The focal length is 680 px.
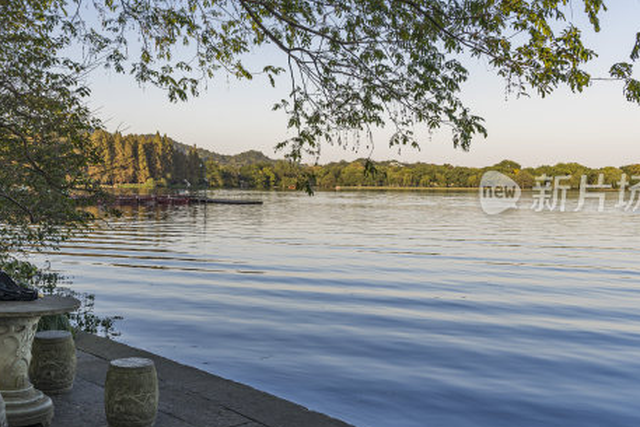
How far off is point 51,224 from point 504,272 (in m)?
21.4

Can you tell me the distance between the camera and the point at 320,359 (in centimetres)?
1338

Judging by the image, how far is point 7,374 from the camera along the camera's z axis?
559cm

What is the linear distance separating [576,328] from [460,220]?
155 ft

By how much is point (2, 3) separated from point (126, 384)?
18.1 ft

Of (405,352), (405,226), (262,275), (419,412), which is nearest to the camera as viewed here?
(419,412)

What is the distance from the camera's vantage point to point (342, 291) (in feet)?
72.0

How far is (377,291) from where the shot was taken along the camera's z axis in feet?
72.9

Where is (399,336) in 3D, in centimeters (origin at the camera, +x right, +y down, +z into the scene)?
(174, 275, 1575)

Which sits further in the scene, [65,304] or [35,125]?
[35,125]

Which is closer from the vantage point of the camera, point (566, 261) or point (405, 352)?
point (405, 352)

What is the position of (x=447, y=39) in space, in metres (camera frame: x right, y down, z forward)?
(1.23, -1.71, 6.88)

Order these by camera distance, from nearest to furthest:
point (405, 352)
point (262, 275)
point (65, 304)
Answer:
1. point (65, 304)
2. point (405, 352)
3. point (262, 275)

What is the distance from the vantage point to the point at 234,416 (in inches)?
250

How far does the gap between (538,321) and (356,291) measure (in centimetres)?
573

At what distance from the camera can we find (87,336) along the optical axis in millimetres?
9481

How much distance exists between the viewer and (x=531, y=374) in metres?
13.1

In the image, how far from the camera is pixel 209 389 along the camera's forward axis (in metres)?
7.15

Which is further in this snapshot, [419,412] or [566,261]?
[566,261]

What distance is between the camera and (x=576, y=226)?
61.5m

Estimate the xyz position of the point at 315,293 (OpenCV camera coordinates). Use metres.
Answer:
(-0.18, 2.50, 21.63)

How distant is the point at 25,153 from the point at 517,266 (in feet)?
81.2

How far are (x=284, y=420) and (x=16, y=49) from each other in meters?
5.90
